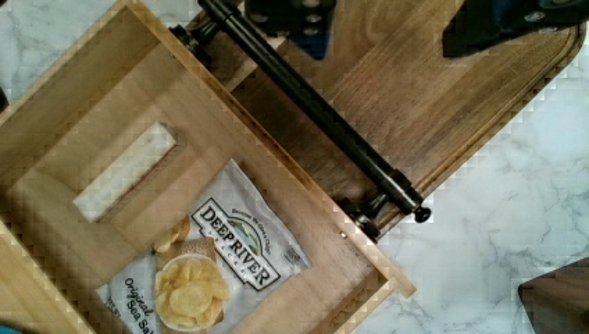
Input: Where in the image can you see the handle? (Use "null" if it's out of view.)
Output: (313, 110)
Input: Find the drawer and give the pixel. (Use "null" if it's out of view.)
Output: (189, 181)
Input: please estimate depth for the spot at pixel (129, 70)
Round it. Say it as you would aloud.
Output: Forty-six centimetres
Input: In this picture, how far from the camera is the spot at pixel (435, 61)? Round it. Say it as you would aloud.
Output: Forty-four centimetres
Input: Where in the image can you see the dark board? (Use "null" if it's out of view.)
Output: (445, 105)
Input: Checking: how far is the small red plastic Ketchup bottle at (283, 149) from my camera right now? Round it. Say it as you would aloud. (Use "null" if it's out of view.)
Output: null
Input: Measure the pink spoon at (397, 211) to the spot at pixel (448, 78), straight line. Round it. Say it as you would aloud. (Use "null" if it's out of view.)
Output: null
